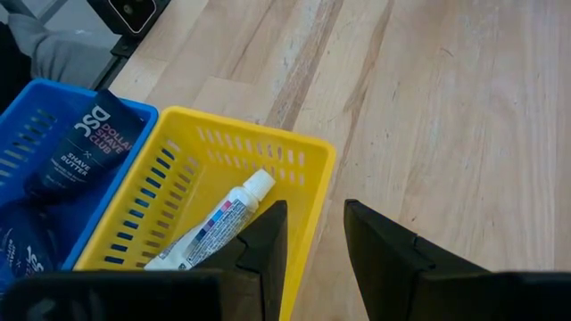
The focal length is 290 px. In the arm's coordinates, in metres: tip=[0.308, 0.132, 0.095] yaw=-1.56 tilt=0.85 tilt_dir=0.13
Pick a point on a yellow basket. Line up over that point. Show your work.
Yellow basket: at (307, 156)
Where the gripper would land: (322, 255)
Error right in the picture ≈ -0.005 m
Error up in the picture ≈ 0.049 m
Picture right, in the arm's axes = (cos(yaw), sin(yaw)) = (cos(-1.56), sin(-1.56)) = (0.011, -1.000)
Picture up, in the arm's axes = (-sin(yaw), cos(yaw)) = (1.000, 0.011)
Move = error right × picture right + error up × picture up = -0.005 × (0.011, -1.000) + 0.049 × (1.000, 0.011) = (0.049, 0.006) m
Goal = tip + move = (0.308, 0.132) + (0.049, 0.006) = (0.357, 0.138) m
Distance to move = √(0.049² + 0.006²) = 0.049 m
Lined up before moving (within 0.02 m)? 0.049 ≥ 0.02, so no
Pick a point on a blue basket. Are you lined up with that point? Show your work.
Blue basket: at (26, 134)
Where the gripper would land: (322, 255)
Error right in the picture ≈ -0.207 m
Error up in the picture ≈ 0.078 m
Picture right, in the arm's axes = (cos(yaw), sin(yaw)) = (cos(-1.56), sin(-1.56)) = (0.011, -1.000)
Picture up, in the arm's axes = (-sin(yaw), cos(yaw)) = (1.000, 0.011)
Move = error right × picture right + error up × picture up = -0.207 × (0.011, -1.000) + 0.078 × (1.000, 0.011) = (0.076, 0.208) m
Goal = tip + move = (0.308, 0.132) + (0.076, 0.208) = (0.384, 0.340) m
Distance to move = √(0.076² + 0.208²) = 0.221 m
Lined up (within 0.02 m)? 0.221 ≥ 0.02, so no
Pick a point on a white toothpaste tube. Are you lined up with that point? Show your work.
White toothpaste tube: at (210, 233)
Where the gripper would land: (322, 255)
Error right in the picture ≈ -0.070 m
Error up in the picture ≈ 0.011 m
Picture right, in the arm's axes = (cos(yaw), sin(yaw)) = (cos(-1.56), sin(-1.56)) = (0.011, -1.000)
Picture up, in the arm's axes = (-sin(yaw), cos(yaw)) = (1.000, 0.011)
Move = error right × picture right + error up × picture up = -0.070 × (0.011, -1.000) + 0.011 × (1.000, 0.011) = (0.010, 0.070) m
Goal = tip + move = (0.308, 0.132) + (0.010, 0.070) = (0.318, 0.202) m
Distance to move = √(0.010² + 0.070²) = 0.071 m
Lined up (within 0.02 m)? 0.071 ≥ 0.02, so no
